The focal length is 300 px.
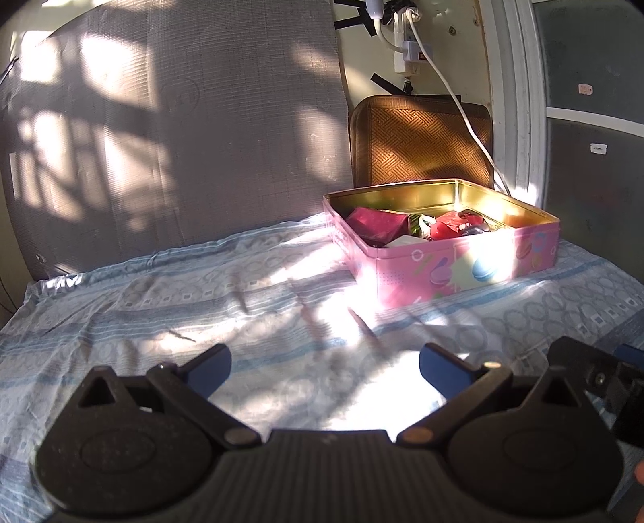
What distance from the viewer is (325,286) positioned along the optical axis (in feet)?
1.252

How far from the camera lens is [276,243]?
53.5 cm

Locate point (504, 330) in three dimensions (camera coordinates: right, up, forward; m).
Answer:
(0.175, -0.056, 0.257)

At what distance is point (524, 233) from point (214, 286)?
1.408 feet

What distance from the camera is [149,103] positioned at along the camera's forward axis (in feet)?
1.304

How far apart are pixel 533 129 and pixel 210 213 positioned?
710 millimetres

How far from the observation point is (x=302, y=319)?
31.6 centimetres

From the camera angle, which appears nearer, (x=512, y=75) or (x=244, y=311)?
(x=244, y=311)

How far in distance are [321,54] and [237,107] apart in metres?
0.187

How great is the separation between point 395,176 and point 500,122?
0.330 m

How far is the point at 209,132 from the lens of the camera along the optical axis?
0.461 m

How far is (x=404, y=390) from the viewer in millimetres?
220

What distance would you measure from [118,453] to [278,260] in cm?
43.6

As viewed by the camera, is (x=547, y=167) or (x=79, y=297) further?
(x=547, y=167)

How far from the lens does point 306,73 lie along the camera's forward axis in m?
0.457

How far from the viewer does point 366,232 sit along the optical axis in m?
0.450

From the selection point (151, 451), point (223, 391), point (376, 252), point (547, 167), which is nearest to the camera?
point (151, 451)

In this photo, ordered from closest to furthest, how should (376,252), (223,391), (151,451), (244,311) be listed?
1. (151,451)
2. (223,391)
3. (376,252)
4. (244,311)

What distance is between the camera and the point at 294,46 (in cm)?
42.6

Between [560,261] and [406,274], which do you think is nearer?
[406,274]

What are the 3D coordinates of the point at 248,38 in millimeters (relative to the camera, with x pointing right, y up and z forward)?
(-143, 424, 397)

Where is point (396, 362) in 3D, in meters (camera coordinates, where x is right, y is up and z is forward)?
(0.059, -0.076, 0.248)

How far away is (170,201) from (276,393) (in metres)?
0.436
